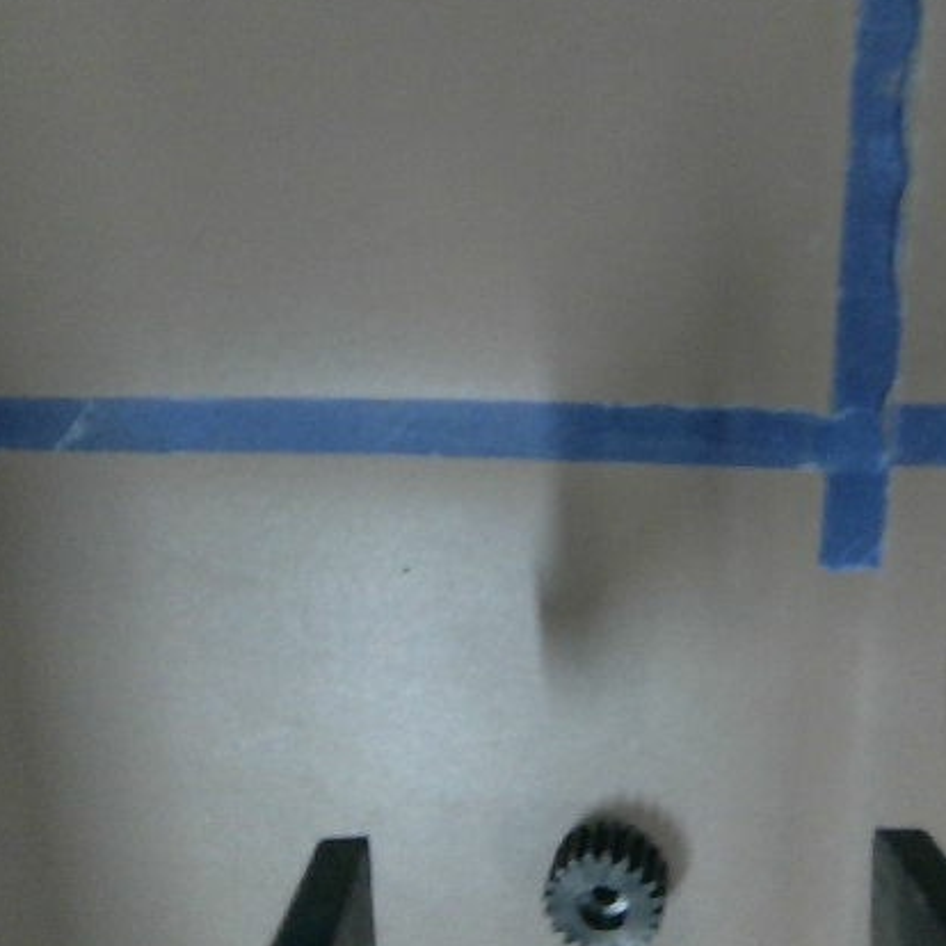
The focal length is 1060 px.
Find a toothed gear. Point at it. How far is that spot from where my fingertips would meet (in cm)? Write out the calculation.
Where the fingertips would meet: pixel (617, 878), depth ~ 16.0 cm
Toothed gear: pixel (608, 871), depth ~ 19.3 cm
Forward = object depth - fingertip depth = 19.3 - 16.0 = 3.3 cm
Right of the fingertips ~ 0.1 cm
Down from the fingertips ~ 1.1 cm
Total distance = sqrt(forward**2 + right**2 + down**2) = sqrt(3.3**2 + 0.1**2 + 1.1**2) = 3.5 cm
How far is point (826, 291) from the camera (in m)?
0.17
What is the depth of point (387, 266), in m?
0.18
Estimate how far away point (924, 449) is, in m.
0.17
